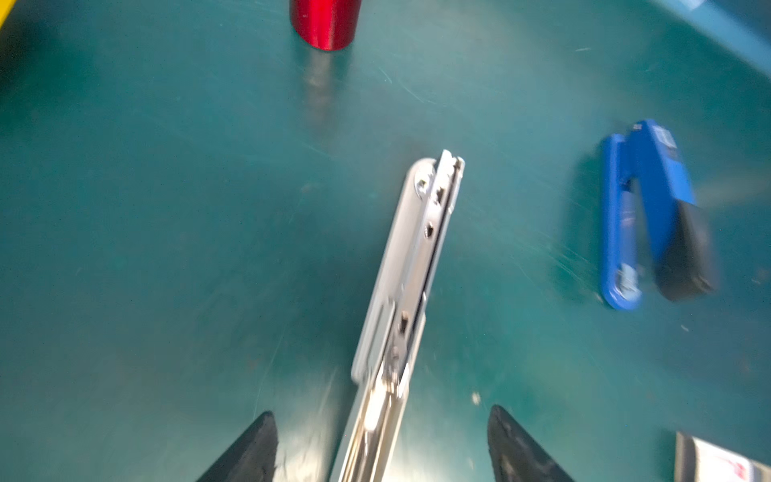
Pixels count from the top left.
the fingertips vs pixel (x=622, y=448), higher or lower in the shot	higher
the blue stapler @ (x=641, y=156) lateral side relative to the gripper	right
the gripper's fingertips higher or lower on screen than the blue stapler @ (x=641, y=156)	lower
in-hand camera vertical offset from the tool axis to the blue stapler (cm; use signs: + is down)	-6.2
